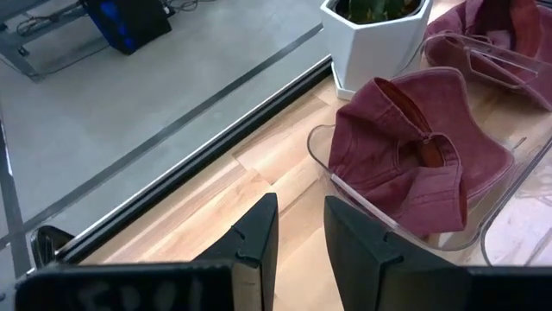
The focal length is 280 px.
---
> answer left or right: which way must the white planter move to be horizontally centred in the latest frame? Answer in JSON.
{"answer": "left"}
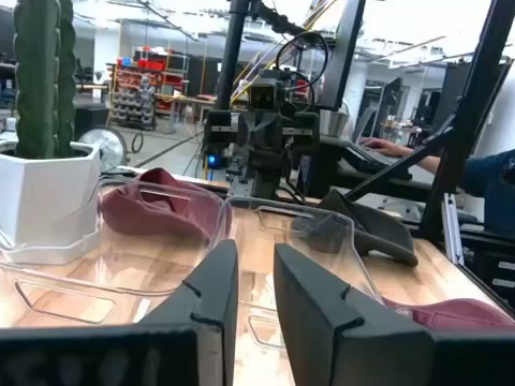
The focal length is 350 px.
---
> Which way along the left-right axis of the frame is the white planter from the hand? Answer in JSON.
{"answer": "left"}
